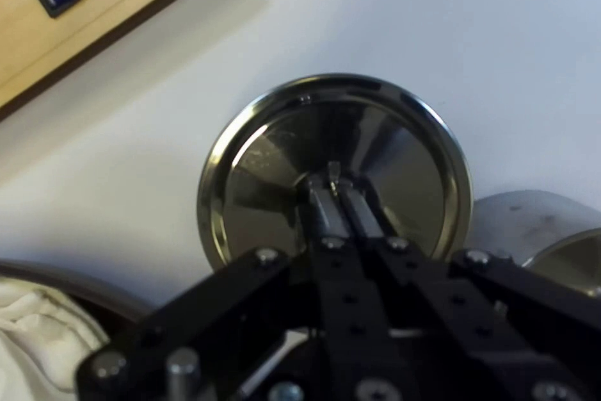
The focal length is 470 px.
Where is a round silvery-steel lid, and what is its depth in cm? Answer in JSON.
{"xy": [349, 120], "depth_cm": 18.3}
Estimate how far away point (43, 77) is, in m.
0.22
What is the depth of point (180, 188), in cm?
24.9
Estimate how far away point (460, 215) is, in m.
0.19
